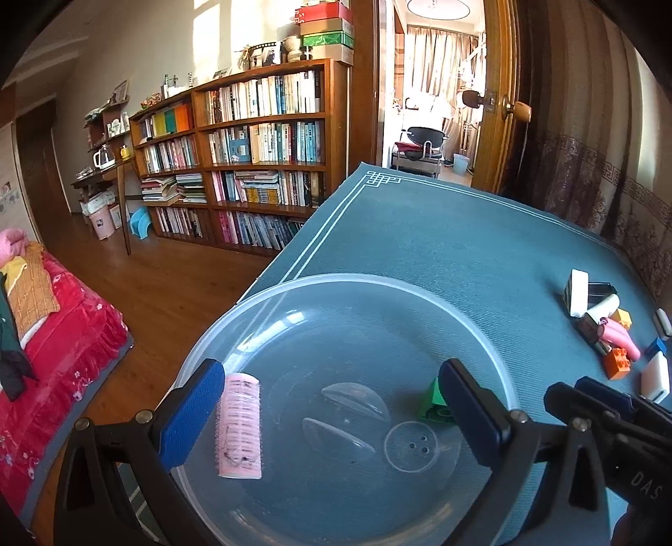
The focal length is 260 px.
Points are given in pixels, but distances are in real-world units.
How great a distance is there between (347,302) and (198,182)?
5.155 ft

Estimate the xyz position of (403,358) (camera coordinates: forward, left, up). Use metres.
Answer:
(0.189, -0.056, -0.055)

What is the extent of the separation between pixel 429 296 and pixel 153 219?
2239 mm

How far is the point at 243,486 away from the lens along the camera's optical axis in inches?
4.63

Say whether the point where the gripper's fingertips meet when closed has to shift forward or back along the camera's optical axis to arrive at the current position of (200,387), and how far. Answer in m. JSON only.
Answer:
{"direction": "back", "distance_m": 0.045}

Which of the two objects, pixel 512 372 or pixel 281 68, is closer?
pixel 512 372

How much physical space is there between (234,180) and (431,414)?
149.3cm

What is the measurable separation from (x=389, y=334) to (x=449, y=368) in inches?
4.32

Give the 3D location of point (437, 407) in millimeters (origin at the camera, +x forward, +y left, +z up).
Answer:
(144, -68, -77)

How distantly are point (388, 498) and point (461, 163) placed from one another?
154.39 inches

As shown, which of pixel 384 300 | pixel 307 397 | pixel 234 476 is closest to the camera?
pixel 234 476

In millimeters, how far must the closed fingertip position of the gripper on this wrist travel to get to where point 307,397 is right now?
58

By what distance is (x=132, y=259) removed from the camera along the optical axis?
1546mm

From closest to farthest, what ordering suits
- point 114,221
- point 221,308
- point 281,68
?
point 281,68
point 221,308
point 114,221

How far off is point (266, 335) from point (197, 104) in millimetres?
1482

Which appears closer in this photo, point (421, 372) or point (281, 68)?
point (421, 372)

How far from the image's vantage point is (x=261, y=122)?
105.4cm

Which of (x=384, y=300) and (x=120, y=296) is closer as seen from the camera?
(x=384, y=300)

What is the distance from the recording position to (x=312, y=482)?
123mm

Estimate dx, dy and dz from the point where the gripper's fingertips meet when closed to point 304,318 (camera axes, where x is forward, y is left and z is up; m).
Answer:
(0.079, 0.022, 0.009)

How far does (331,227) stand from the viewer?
1.101ft

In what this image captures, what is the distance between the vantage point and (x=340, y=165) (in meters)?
1.142

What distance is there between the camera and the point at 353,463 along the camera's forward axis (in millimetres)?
132

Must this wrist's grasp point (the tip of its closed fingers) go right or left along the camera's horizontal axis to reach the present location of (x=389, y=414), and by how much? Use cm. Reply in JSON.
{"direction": "right", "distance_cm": 3.9}

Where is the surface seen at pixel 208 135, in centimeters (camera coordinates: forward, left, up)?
(116.5, 70.3, 86.7)

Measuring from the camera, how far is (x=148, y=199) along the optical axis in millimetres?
1519

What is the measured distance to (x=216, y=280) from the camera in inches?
53.00
